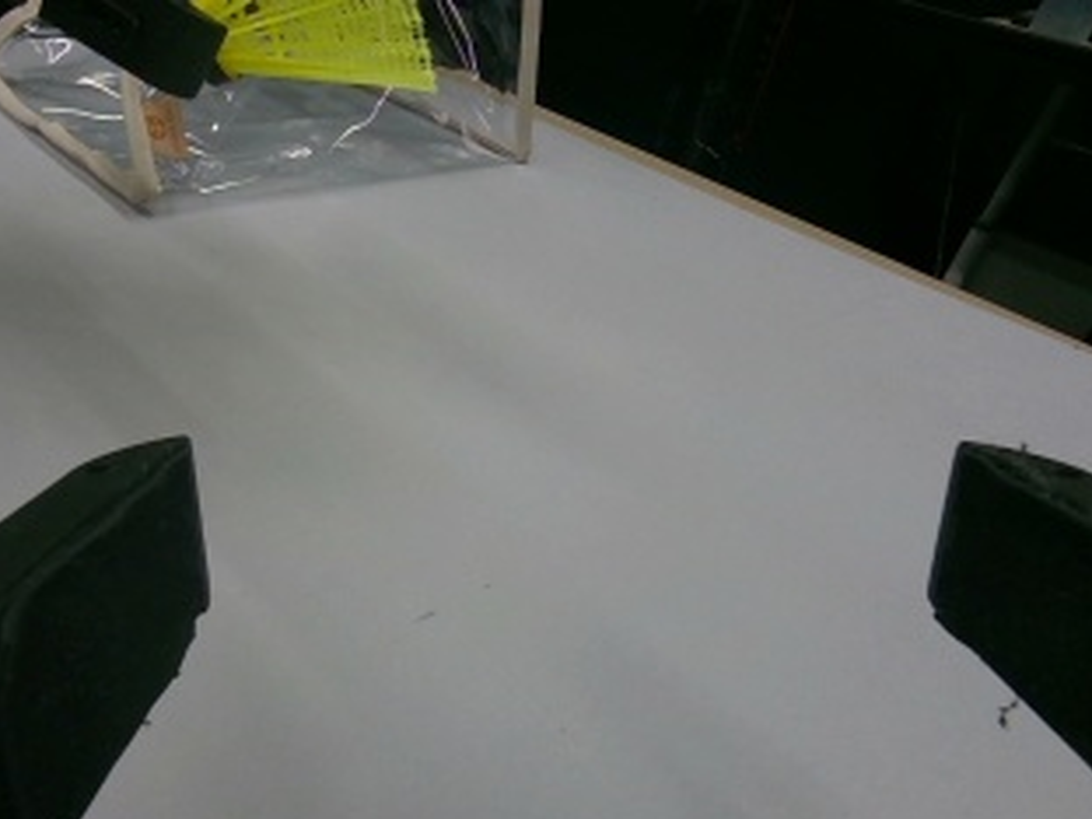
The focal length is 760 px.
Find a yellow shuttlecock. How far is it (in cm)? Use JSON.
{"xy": [351, 43], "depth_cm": 20.6}
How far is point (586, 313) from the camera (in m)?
0.331
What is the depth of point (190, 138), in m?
0.375
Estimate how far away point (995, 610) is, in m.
0.082
